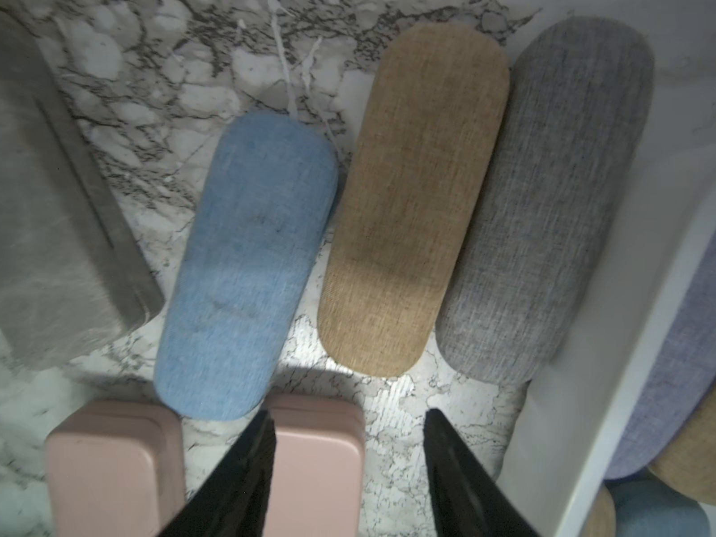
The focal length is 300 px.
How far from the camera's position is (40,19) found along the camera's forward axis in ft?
0.514

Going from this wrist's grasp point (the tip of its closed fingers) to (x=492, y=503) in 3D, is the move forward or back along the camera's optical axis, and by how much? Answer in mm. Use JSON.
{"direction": "back", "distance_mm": 30}

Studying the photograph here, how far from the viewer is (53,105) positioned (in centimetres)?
14.7

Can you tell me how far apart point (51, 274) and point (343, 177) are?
15.7cm

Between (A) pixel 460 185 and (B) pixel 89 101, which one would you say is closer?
(A) pixel 460 185

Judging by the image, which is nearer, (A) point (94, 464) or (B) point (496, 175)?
(B) point (496, 175)

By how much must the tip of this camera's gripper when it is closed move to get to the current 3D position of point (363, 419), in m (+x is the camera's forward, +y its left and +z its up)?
(0.094, -0.005, -0.039)

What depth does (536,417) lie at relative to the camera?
16.2cm

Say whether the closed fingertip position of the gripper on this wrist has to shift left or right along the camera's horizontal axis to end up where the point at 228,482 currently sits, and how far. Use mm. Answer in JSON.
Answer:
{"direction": "left", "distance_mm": 28}

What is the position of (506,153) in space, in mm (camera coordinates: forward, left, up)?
(140, -69, 50)

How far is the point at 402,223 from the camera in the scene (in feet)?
0.476

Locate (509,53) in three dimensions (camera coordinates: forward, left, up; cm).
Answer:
(15.9, -8.0, 10.6)

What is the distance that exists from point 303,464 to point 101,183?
0.605ft

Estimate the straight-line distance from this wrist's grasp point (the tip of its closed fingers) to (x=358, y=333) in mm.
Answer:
61

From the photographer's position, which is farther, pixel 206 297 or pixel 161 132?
pixel 161 132

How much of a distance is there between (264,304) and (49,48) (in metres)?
0.179

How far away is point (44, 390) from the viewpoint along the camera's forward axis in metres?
0.198

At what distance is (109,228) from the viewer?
0.512 feet

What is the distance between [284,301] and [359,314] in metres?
0.038

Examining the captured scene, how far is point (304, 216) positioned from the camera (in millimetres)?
144

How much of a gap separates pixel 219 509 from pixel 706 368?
20.8cm

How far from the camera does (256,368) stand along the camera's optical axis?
6.20 inches

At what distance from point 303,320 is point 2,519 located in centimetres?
26.8

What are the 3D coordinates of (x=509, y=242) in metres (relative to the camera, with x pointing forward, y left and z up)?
(0.142, -0.070, 0.012)

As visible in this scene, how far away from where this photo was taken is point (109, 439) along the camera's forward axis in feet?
0.568
